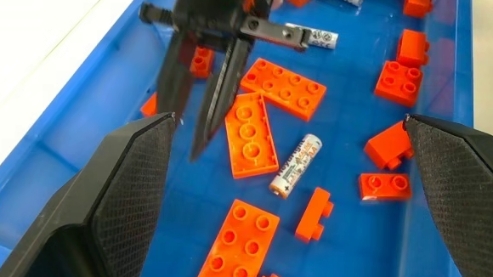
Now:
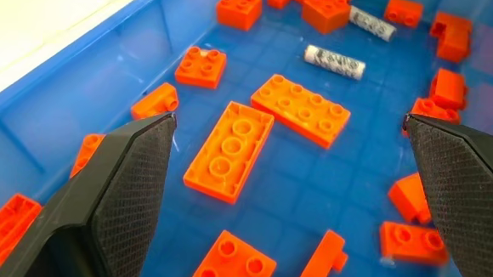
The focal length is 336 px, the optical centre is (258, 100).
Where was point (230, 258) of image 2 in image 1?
[244, 220]
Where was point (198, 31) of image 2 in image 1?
hidden
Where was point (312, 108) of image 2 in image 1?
[292, 87]
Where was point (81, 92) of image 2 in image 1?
[97, 105]
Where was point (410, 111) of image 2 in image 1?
[380, 74]
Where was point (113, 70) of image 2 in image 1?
[119, 81]
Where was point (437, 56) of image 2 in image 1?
[403, 13]
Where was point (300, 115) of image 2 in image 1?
[282, 95]
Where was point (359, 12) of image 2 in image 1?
out of view
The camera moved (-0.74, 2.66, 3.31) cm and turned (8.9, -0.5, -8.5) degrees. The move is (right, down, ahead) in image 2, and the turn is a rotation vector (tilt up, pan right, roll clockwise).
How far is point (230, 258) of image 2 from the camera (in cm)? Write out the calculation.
In image 1: (244, 220)
Lens distortion: small
Without the rotation = (244, 220) rotated by (-8.9, 0.5, 8.5) degrees = (223, 279)
Shift in y = 279 − 258 = 21 px
Pixels from centre = 279 − 100 = 179 px
Depth = (focal length × move down − pixels from centre × move ahead) / shift = (336 × 2.66 − 179 × 3.31) / 21 = (893.76 − 592.49) / 21 = 301.27 / 21 = 14.3 cm
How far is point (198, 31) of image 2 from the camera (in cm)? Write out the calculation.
In image 1: hidden, so can't triangulate
Estimated depth ≈ 27.4 cm
